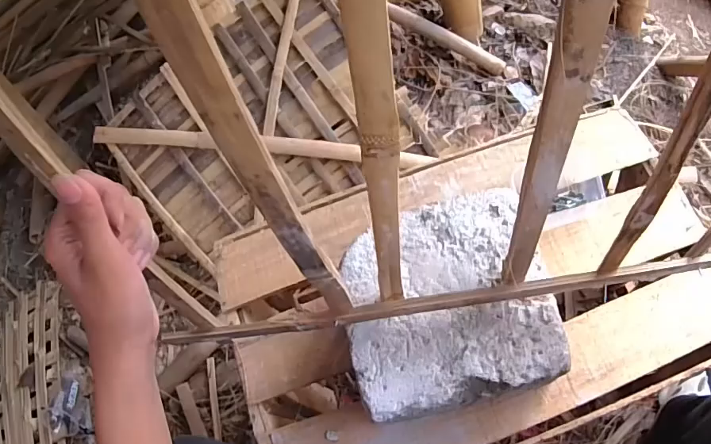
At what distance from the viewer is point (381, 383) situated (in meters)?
0.41

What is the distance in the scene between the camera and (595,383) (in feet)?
1.48

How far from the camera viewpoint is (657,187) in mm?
255

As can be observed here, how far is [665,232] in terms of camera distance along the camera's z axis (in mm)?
531

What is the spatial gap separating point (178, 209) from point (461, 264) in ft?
2.26

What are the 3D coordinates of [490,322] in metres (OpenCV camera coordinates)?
(0.119, 0.088, 0.413)

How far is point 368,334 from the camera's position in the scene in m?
0.43

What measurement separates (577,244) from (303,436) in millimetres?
382

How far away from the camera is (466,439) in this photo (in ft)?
1.48

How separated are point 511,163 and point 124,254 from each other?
1.543 ft

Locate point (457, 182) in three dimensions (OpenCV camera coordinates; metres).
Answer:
(0.125, -0.051, 0.599)

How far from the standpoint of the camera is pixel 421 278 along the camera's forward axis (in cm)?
44.7

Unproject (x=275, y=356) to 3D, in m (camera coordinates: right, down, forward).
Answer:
(-0.094, 0.150, 0.541)

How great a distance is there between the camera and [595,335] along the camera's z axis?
0.47 m

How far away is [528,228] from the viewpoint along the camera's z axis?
0.32 meters

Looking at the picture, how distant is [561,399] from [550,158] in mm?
323
